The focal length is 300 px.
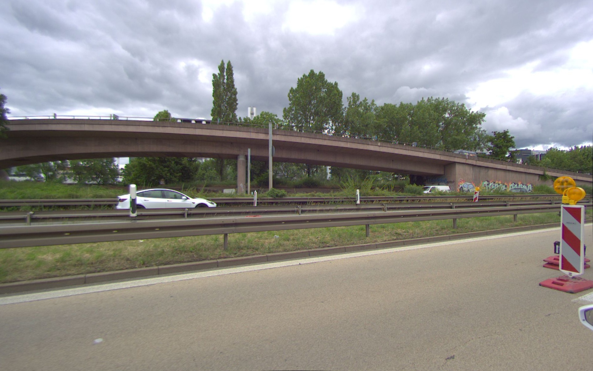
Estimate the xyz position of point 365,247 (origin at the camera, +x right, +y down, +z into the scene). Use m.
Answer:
(1.62, 1.40, 7.44)

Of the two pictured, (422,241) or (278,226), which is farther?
(422,241)

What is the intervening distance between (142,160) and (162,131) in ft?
51.6

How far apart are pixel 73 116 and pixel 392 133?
5321 centimetres

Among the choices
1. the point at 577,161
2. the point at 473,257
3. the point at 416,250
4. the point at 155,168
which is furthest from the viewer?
the point at 577,161

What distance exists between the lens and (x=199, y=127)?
33522 millimetres

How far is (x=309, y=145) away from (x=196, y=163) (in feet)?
77.5

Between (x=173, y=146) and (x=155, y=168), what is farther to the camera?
(x=155, y=168)

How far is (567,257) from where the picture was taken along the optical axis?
4936 mm

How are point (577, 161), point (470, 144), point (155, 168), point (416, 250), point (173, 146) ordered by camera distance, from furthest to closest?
point (577, 161), point (470, 144), point (155, 168), point (173, 146), point (416, 250)

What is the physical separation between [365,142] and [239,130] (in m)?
15.7

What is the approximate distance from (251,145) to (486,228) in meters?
30.0

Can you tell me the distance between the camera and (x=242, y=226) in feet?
21.2

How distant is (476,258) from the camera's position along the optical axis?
6505mm

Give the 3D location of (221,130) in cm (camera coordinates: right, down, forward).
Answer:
(-861, -608, 3391)

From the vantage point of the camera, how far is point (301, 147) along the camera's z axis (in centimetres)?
3850

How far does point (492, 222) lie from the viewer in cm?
1151

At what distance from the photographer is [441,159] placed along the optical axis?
1777 inches

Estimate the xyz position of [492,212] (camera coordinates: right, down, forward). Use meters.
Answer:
(7.37, 0.90, 11.55)

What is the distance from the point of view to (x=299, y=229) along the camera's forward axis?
8.76 metres

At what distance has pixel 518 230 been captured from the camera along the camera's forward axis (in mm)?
10661

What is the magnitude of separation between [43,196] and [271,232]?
14.7 metres

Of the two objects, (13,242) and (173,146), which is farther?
(173,146)
